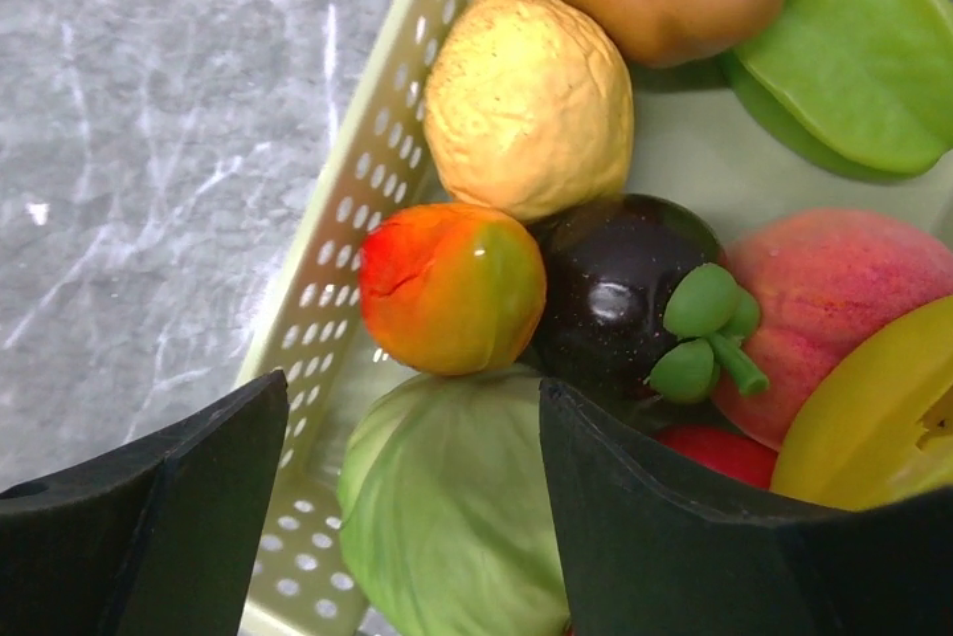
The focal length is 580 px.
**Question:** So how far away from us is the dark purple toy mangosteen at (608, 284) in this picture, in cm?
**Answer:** 16.1

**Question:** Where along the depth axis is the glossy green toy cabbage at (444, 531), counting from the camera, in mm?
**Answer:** 159

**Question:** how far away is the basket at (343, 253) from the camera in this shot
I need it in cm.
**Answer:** 19.8

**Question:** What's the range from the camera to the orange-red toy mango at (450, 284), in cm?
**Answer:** 15.2

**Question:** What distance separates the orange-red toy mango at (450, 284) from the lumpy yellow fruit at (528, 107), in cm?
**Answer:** 5.9

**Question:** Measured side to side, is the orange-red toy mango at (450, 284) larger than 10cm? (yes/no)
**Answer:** No

